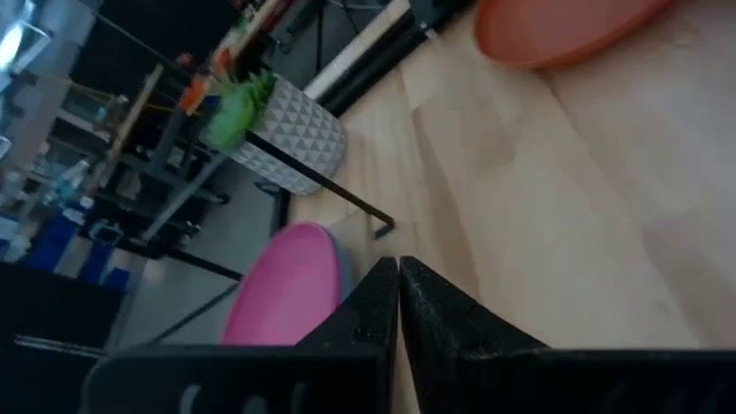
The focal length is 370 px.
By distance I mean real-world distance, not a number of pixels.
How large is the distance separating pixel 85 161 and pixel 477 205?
3.96 m

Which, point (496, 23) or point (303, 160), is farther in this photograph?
point (303, 160)

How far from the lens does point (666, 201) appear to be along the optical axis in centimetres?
22.2

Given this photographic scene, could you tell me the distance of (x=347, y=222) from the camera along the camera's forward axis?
37.1cm

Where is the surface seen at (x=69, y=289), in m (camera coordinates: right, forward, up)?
(-3.191, 3.902, -0.834)

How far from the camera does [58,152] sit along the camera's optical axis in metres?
3.93

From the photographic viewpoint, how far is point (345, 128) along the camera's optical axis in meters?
0.56

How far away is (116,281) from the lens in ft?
13.83

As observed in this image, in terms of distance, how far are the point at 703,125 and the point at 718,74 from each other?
37 millimetres

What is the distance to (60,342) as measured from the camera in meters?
3.64

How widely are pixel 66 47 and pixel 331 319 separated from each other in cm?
499.0

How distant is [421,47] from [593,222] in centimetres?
35.2

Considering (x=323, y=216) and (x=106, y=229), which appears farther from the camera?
(x=106, y=229)

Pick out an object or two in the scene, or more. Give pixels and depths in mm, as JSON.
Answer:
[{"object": "shelf", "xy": [326, 182], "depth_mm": 328}]

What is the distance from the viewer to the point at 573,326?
22.9 centimetres

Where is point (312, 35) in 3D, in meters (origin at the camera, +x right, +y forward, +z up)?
(-0.511, 3.244, 1.535)

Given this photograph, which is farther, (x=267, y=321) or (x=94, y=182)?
(x=94, y=182)

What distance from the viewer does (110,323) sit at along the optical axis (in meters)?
3.99
